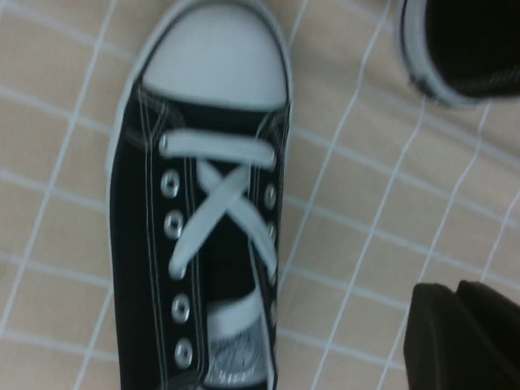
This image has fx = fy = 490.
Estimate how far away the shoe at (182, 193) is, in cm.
24.4
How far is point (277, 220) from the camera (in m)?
0.243
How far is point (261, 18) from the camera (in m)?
0.235
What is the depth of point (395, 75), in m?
0.309
